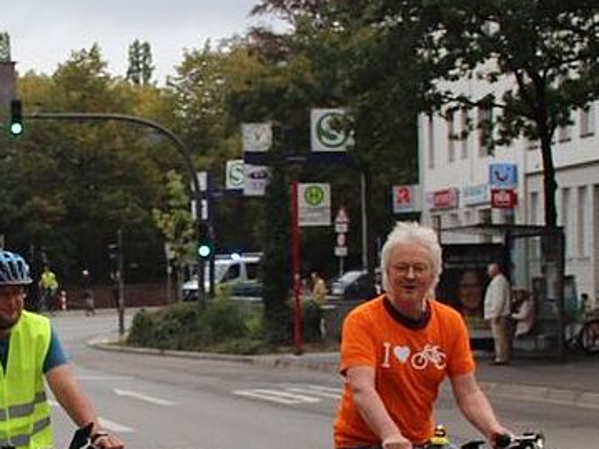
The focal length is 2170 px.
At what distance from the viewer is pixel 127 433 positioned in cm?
2443

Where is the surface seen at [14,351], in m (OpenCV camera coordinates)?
(-1.04, 0.46, 7.84)

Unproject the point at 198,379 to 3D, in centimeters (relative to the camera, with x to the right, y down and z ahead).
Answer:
(-182, 282, 3923)

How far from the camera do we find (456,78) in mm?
38975

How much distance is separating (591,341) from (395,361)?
112 feet

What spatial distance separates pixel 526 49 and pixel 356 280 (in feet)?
41.4

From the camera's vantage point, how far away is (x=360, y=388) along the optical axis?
7324 mm

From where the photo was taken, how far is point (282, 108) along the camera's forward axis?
54709mm

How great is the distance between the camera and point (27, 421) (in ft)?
25.6

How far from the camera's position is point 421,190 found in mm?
69956

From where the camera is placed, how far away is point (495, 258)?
40016 millimetres

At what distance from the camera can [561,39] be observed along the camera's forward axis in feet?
126

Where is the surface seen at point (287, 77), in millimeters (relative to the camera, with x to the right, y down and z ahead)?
(-330, -3623, 53943)

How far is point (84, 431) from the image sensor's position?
732 cm
